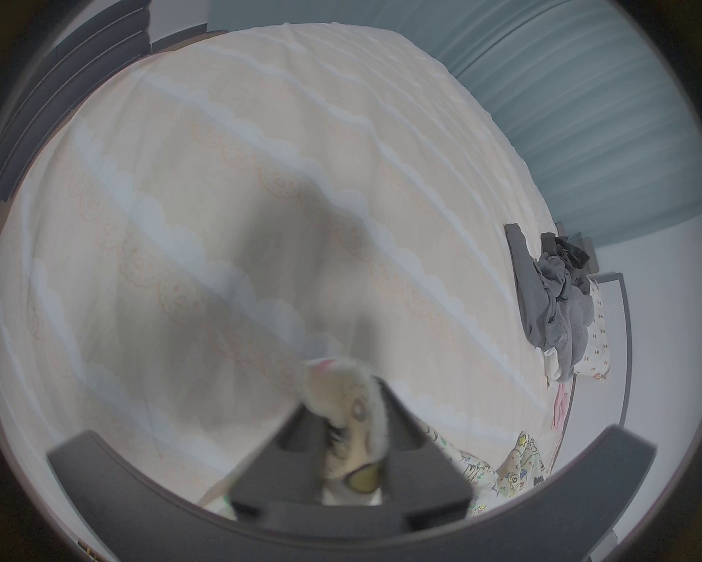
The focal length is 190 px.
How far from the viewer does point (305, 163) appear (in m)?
0.102

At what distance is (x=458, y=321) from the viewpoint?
137 mm

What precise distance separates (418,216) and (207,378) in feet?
0.529

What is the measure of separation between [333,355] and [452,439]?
0.137 meters

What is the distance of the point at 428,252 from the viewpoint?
0.133 metres

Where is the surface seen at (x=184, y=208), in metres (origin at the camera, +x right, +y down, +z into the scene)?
(-0.080, -0.035, 0.069)

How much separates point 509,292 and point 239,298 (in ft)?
0.900

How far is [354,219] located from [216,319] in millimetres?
89

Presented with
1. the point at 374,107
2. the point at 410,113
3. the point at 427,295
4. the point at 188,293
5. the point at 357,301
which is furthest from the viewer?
the point at 410,113

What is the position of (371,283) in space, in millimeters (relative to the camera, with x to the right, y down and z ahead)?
(12, 1, 107)

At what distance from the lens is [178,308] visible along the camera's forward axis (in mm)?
63

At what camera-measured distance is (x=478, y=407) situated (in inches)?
5.39

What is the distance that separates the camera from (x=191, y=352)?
2.47 inches

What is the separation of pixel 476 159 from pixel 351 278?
1.000ft

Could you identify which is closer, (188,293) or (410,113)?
(188,293)

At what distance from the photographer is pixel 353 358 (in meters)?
0.095

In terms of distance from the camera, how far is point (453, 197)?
0.546 ft

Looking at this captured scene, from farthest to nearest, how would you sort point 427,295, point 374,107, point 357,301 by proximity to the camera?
1. point 374,107
2. point 427,295
3. point 357,301

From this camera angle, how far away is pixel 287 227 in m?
0.091

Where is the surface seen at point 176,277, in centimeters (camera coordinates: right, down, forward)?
(-7.6, -0.2, 6.4)

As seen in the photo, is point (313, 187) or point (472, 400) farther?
point (472, 400)

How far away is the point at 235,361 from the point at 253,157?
0.106 m

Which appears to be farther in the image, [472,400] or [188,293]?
[472,400]
